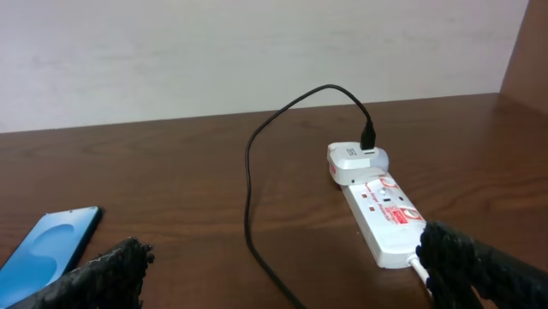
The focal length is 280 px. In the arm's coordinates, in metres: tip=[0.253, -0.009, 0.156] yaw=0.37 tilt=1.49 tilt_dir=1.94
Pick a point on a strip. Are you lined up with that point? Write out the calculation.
Strip: pixel (384, 217)
Going straight down, the gripper lands: below the picture
Gap right in the picture ≈ 0.115 m
Gap up in the picture ≈ 0.162 m
Picture right, in the arm's axes = (cos(yaw), sin(yaw)) = (cos(0.37), sin(0.37)) = (0.932, 0.362)
Picture up, in the arm's axes = (-sin(yaw), cos(yaw)) = (-0.362, 0.932)
Move = gap right × picture right + gap up × picture up = 0.115 × (0.932, 0.362) + 0.162 × (-0.362, 0.932) = (0.049, 0.193) m
New position = tip + move = (0.253, -0.009) + (0.049, 0.193) = (0.302, 0.184) m
Length of the move = √(0.049² + 0.193²) = 0.199 m
Lined up (within 0.02 m)? 0.199 ≥ 0.02, so no
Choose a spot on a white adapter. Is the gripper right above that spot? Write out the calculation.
White adapter: pixel (348, 161)
Going straight down, the gripper lands: below the picture
Gap right in the picture ≈ 0.091 m
Gap up in the picture ≈ 0.229 m
Picture right, in the arm's axes = (cos(yaw), sin(yaw)) = (cos(0.37), sin(0.37)) = (0.932, 0.362)
Picture up, in the arm's axes = (-sin(yaw), cos(yaw)) = (-0.362, 0.932)
Move = gap right × picture right + gap up × picture up = 0.091 × (0.932, 0.362) + 0.229 × (-0.362, 0.932) = (0.002, 0.246) m
New position = tip + move = (0.253, -0.009) + (0.002, 0.246) = (0.255, 0.237) m
Length of the move = √(0.002² + 0.246²) = 0.246 m
Lined up (within 0.02 m)? 0.246 ≥ 0.02, so no
